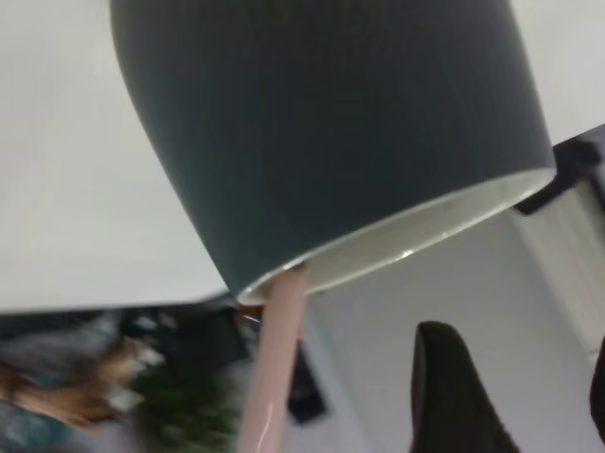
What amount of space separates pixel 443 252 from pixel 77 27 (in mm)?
1367

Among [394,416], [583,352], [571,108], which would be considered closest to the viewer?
[571,108]

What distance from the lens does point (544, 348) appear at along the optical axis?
136.4cm

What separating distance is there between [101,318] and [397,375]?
77.2cm

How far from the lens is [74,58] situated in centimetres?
18.9

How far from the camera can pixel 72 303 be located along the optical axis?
516mm

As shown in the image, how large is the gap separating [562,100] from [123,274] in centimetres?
37.9

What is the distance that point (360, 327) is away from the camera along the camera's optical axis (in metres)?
1.555

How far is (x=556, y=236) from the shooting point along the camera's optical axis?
1.237 m

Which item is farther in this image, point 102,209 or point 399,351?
point 399,351

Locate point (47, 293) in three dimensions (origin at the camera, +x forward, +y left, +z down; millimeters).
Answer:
(450, 201, 46)

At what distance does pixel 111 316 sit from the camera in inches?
59.26

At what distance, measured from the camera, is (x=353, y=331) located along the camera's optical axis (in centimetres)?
156.4

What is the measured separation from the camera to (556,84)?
412mm

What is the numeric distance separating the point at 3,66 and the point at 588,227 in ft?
3.934

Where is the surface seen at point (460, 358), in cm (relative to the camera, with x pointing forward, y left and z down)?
(10.6, -2.8, 2.3)

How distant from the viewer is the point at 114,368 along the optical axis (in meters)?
1.614

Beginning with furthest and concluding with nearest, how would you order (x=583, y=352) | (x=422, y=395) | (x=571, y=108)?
(x=583, y=352) > (x=571, y=108) > (x=422, y=395)

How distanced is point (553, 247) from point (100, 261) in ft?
3.513

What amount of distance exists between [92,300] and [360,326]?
1094 mm

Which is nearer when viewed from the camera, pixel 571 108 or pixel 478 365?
pixel 571 108

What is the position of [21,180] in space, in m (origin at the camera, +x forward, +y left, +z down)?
(0.254, 0.125, -0.023)

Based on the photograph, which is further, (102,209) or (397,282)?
(397,282)
